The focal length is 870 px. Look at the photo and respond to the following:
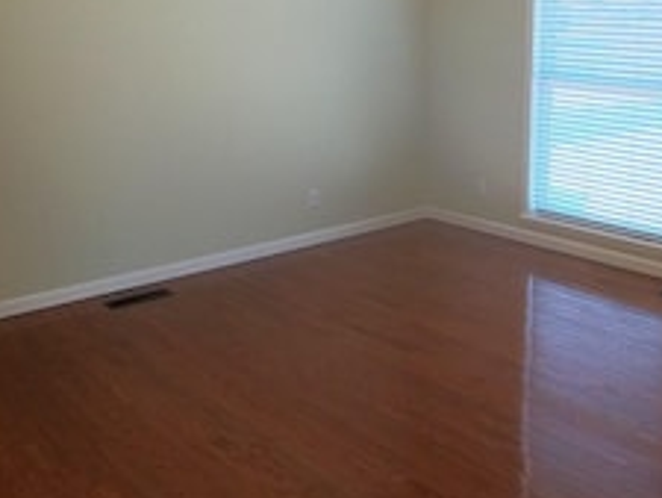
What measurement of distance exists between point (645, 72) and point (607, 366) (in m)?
2.11

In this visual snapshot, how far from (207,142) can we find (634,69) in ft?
9.01

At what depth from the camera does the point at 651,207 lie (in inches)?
211

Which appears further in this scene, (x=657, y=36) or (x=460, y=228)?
(x=460, y=228)

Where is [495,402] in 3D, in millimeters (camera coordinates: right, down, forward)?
(733, 663, 3794)

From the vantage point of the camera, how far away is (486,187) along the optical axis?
640 cm

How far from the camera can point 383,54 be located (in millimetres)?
6322

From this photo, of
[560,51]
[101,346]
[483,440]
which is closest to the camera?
[483,440]

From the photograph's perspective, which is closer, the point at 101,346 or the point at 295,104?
the point at 101,346

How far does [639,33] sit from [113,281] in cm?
358

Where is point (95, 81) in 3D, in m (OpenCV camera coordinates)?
(-1.33, -0.97, 5.10)

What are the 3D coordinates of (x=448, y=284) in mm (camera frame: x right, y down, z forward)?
(746, 212, 5354)

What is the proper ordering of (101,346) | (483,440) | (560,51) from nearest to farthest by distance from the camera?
(483,440), (101,346), (560,51)

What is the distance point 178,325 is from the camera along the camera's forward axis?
485 cm

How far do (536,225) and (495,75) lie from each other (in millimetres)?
1118

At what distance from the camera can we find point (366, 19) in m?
6.16

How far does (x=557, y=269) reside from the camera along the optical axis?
18.1ft

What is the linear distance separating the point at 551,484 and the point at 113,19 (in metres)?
3.55

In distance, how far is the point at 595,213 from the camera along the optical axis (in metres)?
5.73

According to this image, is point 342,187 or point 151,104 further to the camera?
point 342,187

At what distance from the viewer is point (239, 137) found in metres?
5.75

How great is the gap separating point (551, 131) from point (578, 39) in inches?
26.2

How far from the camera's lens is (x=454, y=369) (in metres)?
4.14
